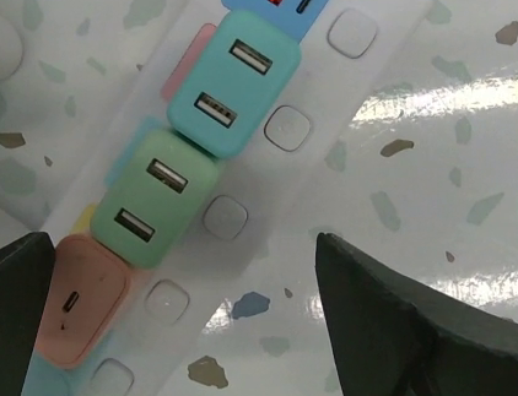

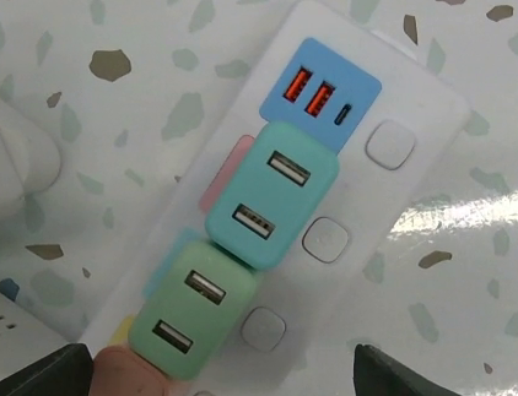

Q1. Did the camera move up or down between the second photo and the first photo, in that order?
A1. down

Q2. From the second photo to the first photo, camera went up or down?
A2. down

